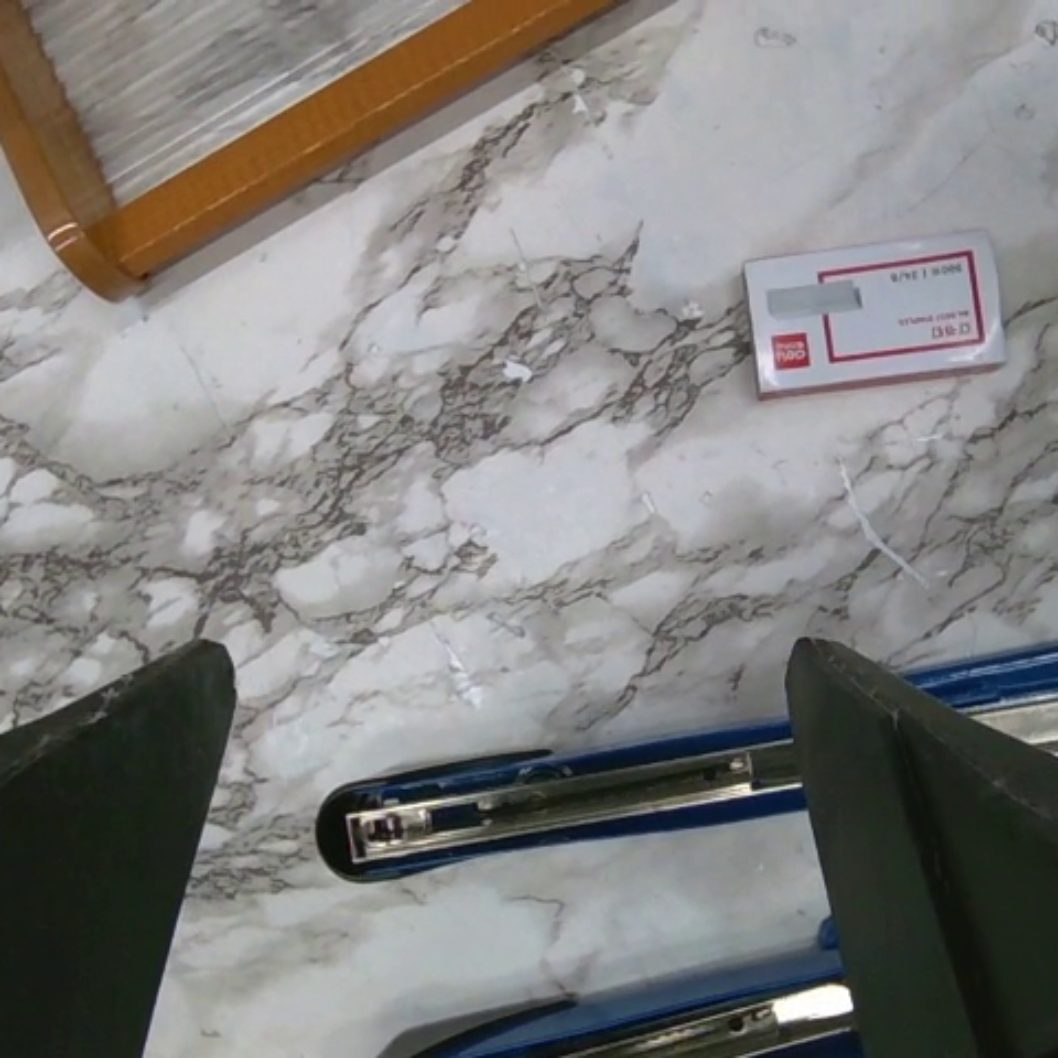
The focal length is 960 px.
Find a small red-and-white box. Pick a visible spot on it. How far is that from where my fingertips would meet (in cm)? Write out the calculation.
Where the fingertips would meet: pixel (513, 661), depth ≈ 14.9 cm
Small red-and-white box: pixel (871, 314), depth ≈ 26.8 cm
Forward = object depth - fingertip depth = 26.8 - 14.9 = 11.9 cm
Right of the fingertips ≈ 9.5 cm
Down from the fingertips ≈ -8.2 cm
Straight-line distance = √(forward² + right² + down²) = √(11.9² + 9.5² + (-8.2)²) = 17.3 cm
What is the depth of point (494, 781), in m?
0.26
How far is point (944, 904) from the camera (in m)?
0.09
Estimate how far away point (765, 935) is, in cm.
26.9
